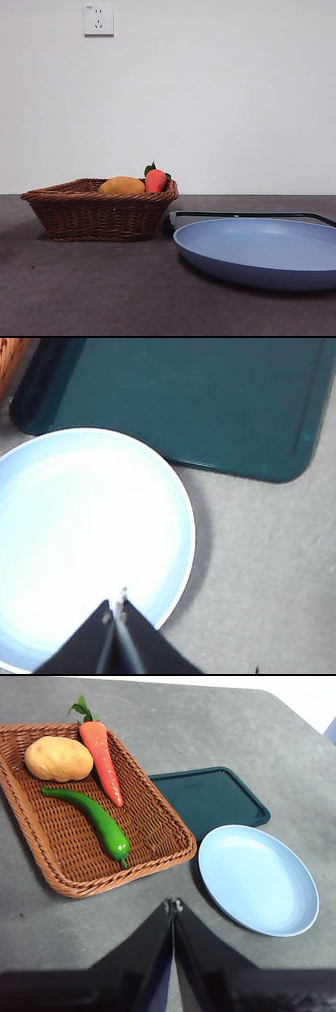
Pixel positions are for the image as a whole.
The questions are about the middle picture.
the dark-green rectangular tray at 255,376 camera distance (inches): 16.3
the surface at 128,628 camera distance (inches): 4.2
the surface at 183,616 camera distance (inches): 13.4
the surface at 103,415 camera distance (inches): 16.5
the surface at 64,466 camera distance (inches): 15.9
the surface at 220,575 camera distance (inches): 13.8
